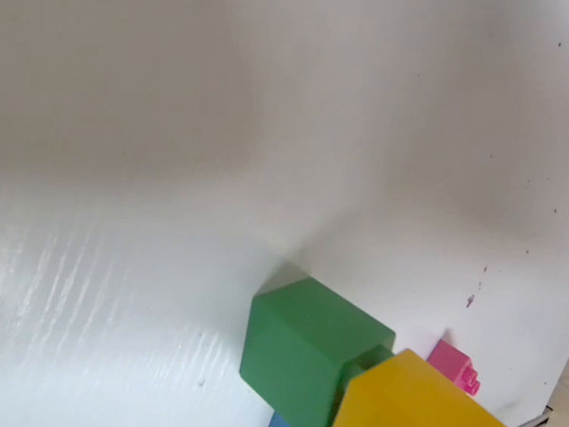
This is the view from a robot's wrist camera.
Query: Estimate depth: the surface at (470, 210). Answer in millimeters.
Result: 281 mm
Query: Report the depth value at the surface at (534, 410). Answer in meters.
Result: 0.62 m
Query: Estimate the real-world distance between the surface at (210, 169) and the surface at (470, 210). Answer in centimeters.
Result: 19 cm
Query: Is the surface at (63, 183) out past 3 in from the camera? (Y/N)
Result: Y
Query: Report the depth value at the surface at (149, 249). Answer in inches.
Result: 5 in
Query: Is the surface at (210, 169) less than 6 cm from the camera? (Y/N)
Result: N
